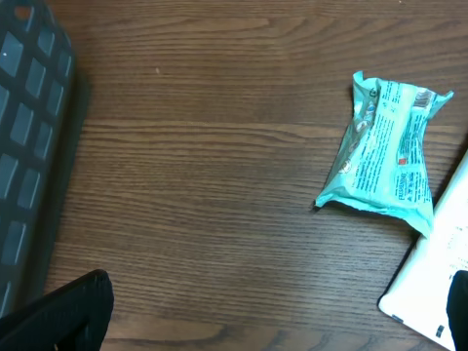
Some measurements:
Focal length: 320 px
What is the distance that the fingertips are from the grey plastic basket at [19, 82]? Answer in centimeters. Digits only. 21.3
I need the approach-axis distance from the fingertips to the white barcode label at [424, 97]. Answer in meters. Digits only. 0.175
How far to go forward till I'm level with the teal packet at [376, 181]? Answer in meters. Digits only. 0.124
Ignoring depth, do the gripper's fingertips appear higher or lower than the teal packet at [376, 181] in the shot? lower
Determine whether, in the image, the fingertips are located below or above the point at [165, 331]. above
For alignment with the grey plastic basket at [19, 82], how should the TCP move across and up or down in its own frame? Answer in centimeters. left by 16.2, up by 3.9
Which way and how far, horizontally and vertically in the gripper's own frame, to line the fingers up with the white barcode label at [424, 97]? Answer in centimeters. right by 11.5, up by 2.1
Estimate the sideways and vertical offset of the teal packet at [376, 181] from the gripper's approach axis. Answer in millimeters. right by 70, down by 27
